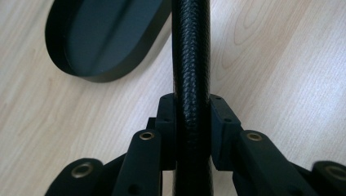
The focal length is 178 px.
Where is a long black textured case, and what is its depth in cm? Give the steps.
Pixel: (190, 73)
Edges: (175, 98), (209, 97)
Span in pixels = √((209 − 175)² + (98 − 97)²) = 34 px
Physical span ≈ 1.7 cm
Depth = focal length × physical span ÷ span in pixels = 178 × 1.7 ÷ 34 = 8.9 cm
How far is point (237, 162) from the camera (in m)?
0.07
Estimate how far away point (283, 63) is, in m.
0.18
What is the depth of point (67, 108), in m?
0.25
